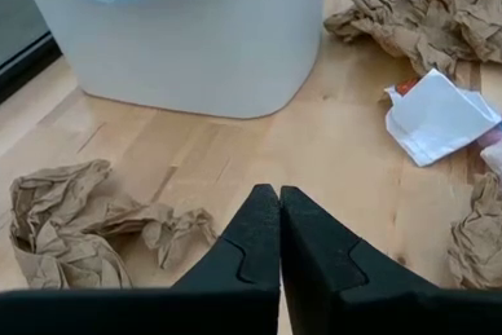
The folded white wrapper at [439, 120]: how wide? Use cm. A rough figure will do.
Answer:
I'd put it at 5 centimetres.
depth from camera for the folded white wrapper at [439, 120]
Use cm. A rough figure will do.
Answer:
24 centimetres or so.
